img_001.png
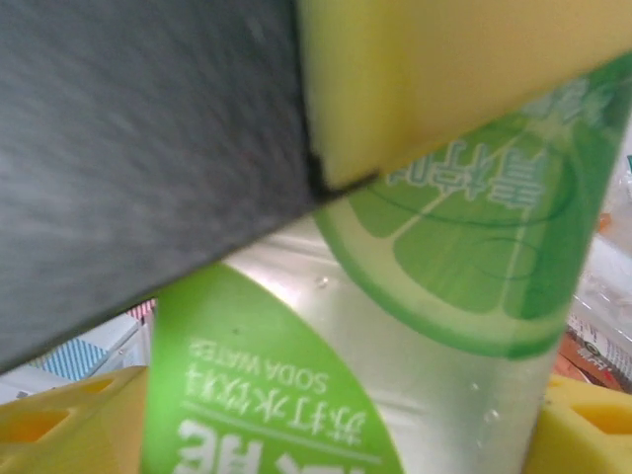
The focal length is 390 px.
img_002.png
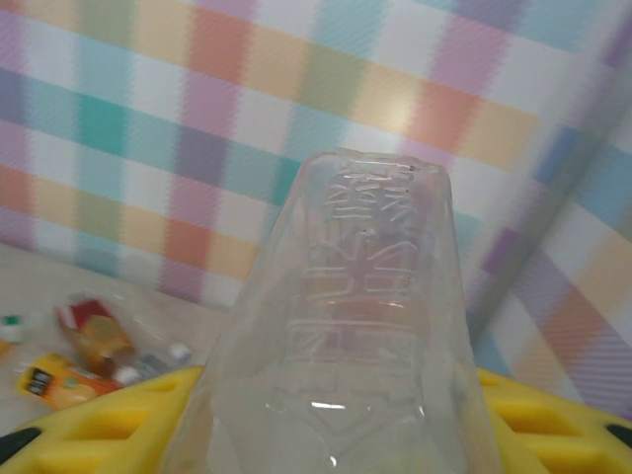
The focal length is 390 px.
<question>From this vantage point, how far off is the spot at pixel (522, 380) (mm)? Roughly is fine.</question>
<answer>About 573 millimeters.</answer>
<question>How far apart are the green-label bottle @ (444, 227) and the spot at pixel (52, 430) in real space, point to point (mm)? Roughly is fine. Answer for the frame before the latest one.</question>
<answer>About 73 millimeters.</answer>
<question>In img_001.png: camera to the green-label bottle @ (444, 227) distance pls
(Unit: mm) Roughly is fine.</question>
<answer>About 55 millimeters.</answer>
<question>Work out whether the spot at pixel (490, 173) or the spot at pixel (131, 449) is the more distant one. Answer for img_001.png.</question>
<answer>The spot at pixel (131, 449).</answer>
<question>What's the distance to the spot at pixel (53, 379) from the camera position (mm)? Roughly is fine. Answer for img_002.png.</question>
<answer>About 495 millimeters.</answer>
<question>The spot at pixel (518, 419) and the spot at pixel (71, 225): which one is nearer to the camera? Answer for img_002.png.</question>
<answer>The spot at pixel (518, 419).</answer>
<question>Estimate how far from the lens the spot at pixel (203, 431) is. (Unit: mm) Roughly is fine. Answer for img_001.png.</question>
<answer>About 62 millimeters.</answer>
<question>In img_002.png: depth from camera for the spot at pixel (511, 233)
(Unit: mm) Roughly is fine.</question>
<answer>About 652 millimeters.</answer>
